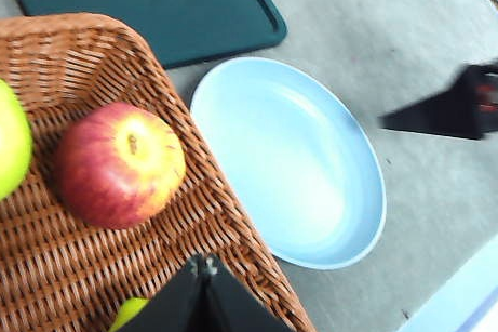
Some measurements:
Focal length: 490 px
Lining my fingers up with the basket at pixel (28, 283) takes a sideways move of 10.0 cm to the left.
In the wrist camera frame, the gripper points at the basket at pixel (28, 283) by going down.
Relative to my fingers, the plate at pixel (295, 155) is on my right.
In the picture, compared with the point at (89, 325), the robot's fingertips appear higher.
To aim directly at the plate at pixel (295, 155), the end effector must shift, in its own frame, down.
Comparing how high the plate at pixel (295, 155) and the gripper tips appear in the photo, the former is higher.
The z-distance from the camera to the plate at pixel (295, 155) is 45.6 cm.
